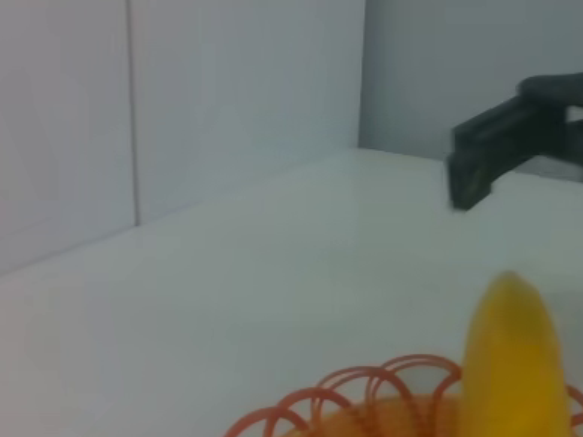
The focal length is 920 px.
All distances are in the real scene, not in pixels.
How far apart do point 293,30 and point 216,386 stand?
0.432m

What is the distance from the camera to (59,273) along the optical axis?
0.587 metres

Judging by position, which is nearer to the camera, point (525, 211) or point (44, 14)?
point (44, 14)

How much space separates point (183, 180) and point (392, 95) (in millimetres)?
313

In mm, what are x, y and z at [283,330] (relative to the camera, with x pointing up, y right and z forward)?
(-63, -4, 514)

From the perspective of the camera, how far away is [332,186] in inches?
32.04

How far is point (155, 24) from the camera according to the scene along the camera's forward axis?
25.39 inches

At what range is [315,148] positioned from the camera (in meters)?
0.885

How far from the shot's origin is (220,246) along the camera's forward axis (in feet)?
2.127

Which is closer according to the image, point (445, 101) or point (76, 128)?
point (76, 128)

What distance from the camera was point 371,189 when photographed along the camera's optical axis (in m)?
0.808

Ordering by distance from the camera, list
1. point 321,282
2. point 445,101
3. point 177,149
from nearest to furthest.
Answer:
point 321,282, point 177,149, point 445,101

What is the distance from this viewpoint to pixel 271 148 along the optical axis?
2.665ft

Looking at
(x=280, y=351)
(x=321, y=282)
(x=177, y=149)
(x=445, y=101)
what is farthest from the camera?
(x=445, y=101)

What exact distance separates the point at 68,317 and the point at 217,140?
9.98 inches

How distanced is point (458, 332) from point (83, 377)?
20.8 centimetres

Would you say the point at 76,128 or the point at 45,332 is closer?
the point at 45,332

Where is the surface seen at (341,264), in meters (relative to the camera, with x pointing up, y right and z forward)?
(-0.031, 0.034, 0.622)

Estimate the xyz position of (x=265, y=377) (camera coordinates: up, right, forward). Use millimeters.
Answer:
(-80, -13, 459)

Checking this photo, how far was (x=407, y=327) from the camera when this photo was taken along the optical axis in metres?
0.523

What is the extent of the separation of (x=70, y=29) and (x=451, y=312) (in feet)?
0.947

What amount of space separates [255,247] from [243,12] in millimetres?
200

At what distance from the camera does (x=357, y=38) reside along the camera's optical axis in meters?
0.912
